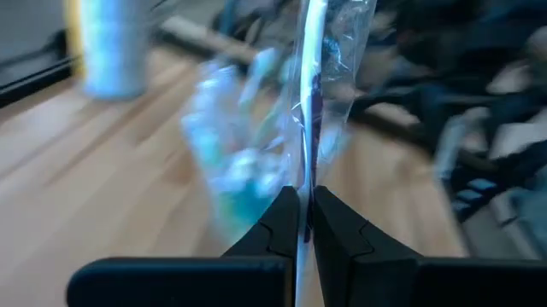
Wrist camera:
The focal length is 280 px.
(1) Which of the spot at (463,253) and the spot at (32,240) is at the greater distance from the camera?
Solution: The spot at (463,253), by depth.
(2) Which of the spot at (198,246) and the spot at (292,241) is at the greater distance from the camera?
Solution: The spot at (198,246), by depth.
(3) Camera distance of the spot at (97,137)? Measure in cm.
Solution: Roughly 38.7 centimetres from the viewpoint.
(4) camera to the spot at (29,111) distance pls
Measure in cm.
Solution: 38.2 centimetres from the camera.
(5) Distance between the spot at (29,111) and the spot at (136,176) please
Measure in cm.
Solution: Around 18.4 centimetres.
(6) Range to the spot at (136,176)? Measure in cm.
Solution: It's about 36.3 centimetres away.
